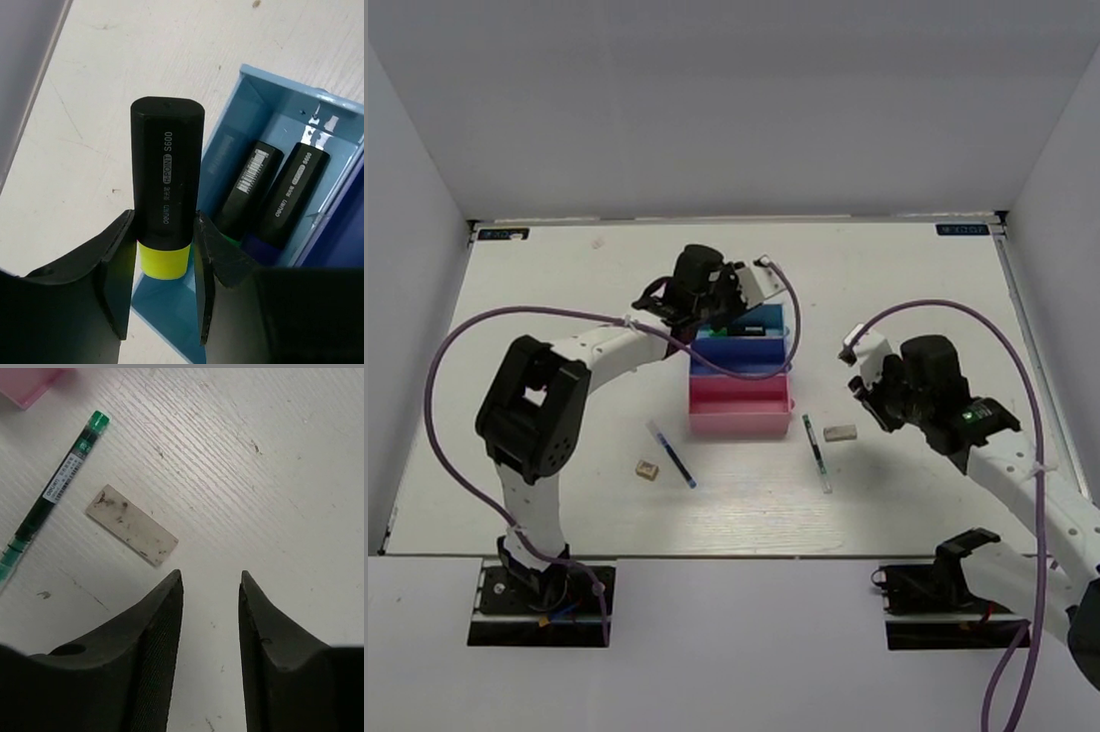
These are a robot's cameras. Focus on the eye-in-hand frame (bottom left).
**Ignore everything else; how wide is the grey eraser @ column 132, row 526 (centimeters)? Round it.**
2 cm.

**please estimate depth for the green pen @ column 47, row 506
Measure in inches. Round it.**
9 in.

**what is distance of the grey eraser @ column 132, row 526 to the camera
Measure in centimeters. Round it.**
23 cm.

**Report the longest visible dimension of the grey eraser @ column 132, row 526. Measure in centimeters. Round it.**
6 cm.

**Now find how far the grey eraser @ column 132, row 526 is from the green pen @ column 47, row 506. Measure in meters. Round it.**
0.05 m.

